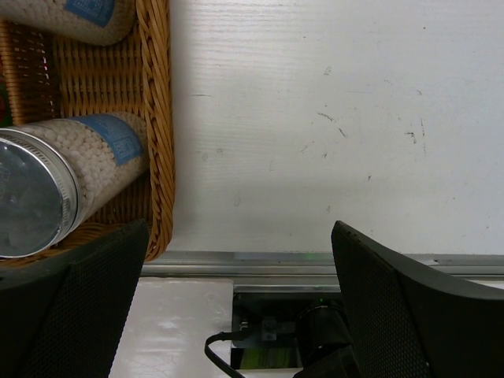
How far apart are the jaw tips and the wicker tray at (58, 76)? -> approx. 22.0 cm
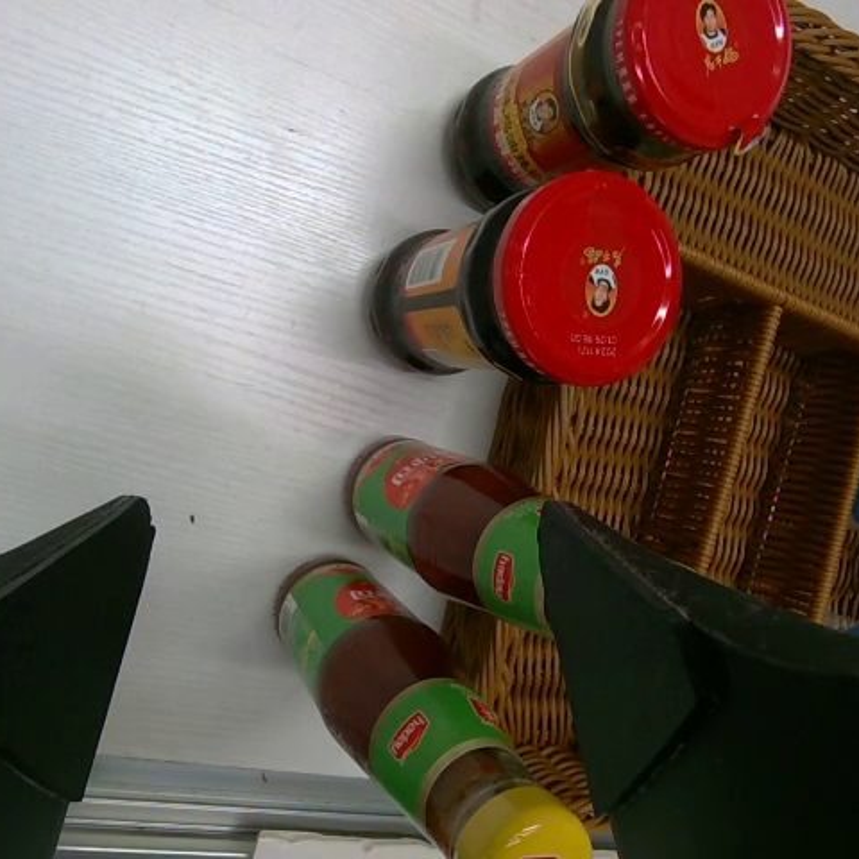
How far apart are the jaw tips and the red-lidded jar at (561, 287)? -> approx. 10.8 cm
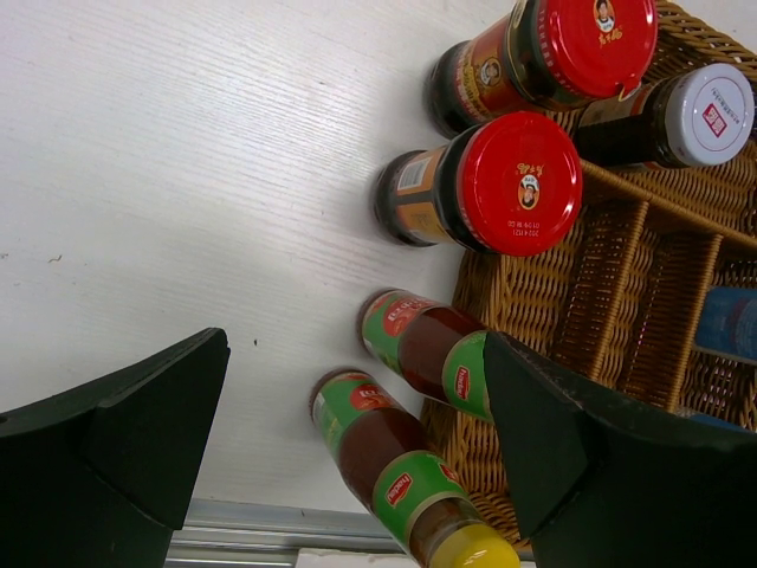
How far apart are the jaw tips and the wicker tray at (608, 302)? -> approx. 26.3 cm
